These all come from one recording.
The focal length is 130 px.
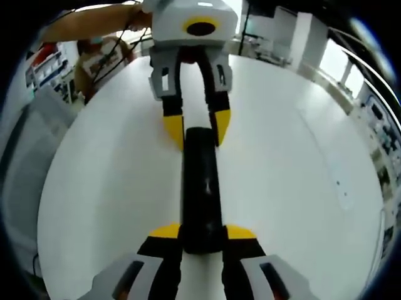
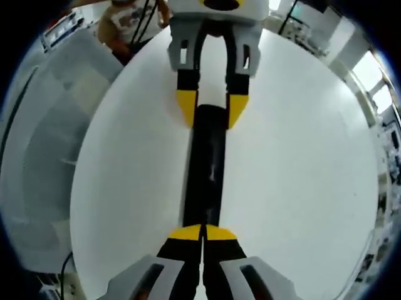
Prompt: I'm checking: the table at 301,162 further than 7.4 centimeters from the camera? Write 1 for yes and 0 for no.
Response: 1

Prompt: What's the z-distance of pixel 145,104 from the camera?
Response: Approx. 17.3 centimeters

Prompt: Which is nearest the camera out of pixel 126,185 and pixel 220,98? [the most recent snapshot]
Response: Pixel 126,185

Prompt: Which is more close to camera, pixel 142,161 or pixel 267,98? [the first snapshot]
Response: Pixel 142,161

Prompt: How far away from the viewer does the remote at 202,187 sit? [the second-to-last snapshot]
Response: Approx. 12.6 centimeters

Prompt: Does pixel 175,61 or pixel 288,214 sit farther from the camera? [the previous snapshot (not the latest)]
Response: Pixel 288,214

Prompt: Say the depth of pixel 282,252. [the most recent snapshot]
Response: Approx. 13.4 centimeters

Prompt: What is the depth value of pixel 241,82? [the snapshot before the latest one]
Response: Approx. 30.6 centimeters

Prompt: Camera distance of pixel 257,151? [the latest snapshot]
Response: Approx. 16.6 centimeters

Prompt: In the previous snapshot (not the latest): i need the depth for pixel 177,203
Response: Approx. 14.1 centimeters

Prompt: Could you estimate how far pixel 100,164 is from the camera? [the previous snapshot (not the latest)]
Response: Approx. 15.9 centimeters

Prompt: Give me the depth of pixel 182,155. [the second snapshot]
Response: Approx. 15.9 centimeters

